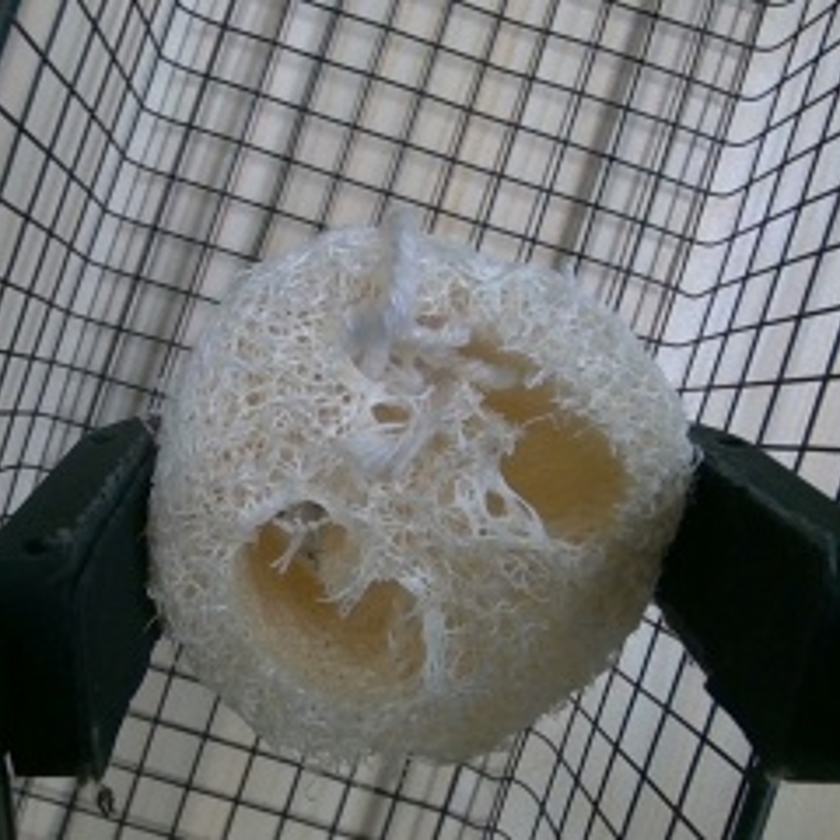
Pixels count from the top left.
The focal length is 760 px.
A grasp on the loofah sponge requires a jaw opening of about 2.2 inches.
